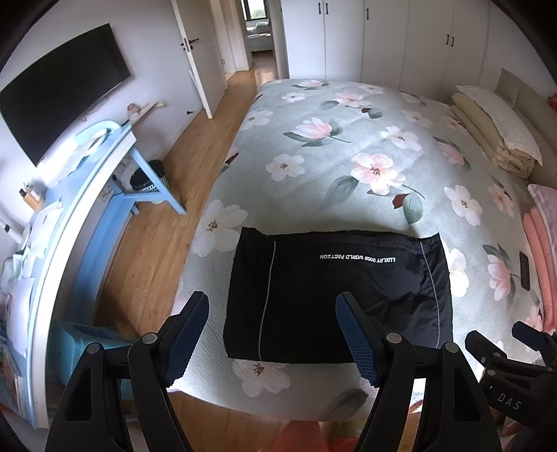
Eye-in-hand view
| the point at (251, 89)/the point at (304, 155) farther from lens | point at (251, 89) |
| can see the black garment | yes |
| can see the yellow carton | no |
